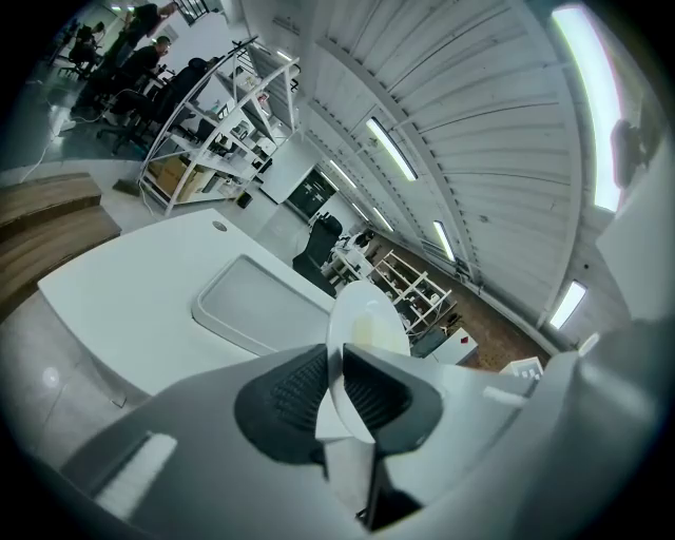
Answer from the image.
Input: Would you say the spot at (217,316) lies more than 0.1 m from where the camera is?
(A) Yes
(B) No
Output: (A)
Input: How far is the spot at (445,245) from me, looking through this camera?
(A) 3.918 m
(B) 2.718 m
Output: (B)
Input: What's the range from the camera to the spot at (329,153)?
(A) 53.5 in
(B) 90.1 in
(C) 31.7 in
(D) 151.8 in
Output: (D)
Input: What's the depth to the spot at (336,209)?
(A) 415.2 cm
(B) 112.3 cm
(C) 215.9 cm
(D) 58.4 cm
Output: (A)
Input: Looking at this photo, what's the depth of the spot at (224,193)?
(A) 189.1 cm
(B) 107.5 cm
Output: (A)
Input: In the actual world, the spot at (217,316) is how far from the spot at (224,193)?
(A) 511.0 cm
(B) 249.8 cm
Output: (B)
